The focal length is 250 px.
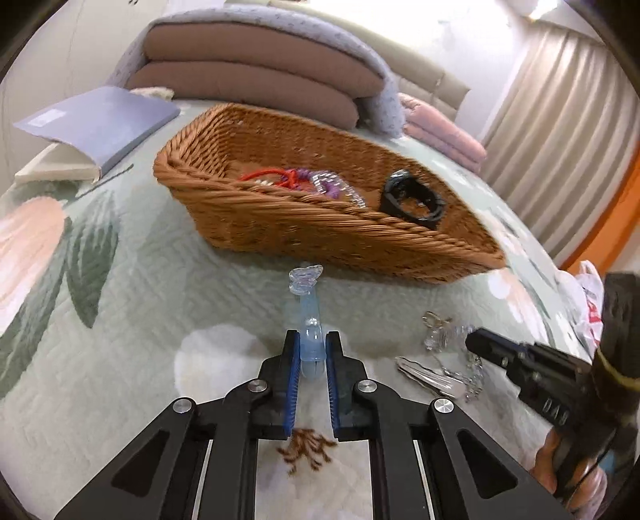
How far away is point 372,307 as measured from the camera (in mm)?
173

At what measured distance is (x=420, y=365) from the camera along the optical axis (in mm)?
153

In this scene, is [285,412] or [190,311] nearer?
[285,412]

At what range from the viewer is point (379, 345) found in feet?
0.504

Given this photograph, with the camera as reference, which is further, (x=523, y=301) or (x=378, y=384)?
(x=523, y=301)

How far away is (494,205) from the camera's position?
767 millimetres

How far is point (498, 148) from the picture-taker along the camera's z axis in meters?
1.506

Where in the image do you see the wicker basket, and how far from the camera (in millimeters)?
(320, 236), 139 millimeters

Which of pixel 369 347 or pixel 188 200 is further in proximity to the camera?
pixel 369 347

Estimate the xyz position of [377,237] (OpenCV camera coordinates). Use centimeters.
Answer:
(3.2, -1.9, 12.6)

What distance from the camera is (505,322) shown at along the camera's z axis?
0.229m

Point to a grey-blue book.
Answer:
(96,124)

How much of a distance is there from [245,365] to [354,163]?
0.247 meters

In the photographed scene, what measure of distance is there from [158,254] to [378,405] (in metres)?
0.153

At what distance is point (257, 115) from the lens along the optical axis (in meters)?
0.218

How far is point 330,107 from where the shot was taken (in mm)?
519

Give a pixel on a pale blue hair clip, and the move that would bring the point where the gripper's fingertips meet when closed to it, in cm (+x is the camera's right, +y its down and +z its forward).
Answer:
(309, 316), offset (-0.3, -1.1, 0.5)

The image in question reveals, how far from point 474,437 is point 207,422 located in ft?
0.272

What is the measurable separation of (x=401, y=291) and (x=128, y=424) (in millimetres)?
207

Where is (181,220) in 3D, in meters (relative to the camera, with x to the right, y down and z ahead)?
(-0.102, -0.041, 0.167)
